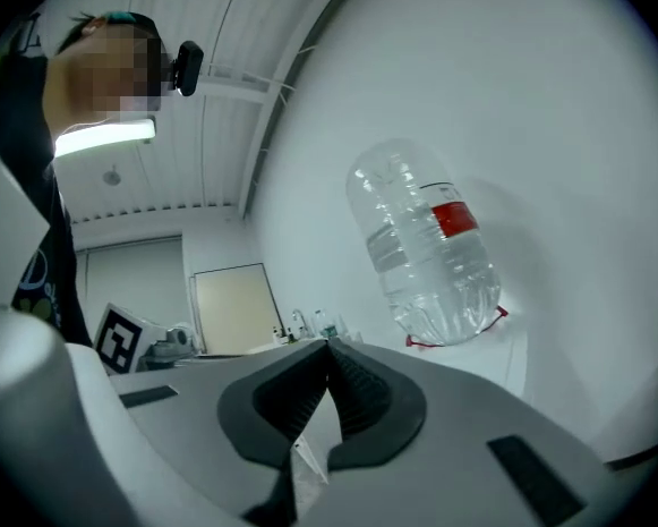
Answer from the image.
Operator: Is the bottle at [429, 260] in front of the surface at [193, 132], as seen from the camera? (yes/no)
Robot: yes
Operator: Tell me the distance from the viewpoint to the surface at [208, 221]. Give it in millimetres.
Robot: Close to 2243 mm.
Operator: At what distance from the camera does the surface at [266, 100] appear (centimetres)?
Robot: Depth: 107.4 cm.
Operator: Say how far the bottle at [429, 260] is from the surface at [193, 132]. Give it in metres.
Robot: Roughly 2.234 m in a straight line.
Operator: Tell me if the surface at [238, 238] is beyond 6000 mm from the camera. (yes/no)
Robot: no
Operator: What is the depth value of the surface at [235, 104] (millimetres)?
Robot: That's 1122 mm.
